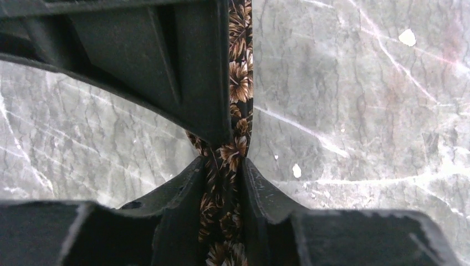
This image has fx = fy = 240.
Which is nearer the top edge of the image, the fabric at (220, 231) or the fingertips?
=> The fingertips.
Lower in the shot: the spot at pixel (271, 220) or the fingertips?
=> The spot at pixel (271, 220).
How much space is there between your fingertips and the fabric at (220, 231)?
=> Approx. 40 mm.
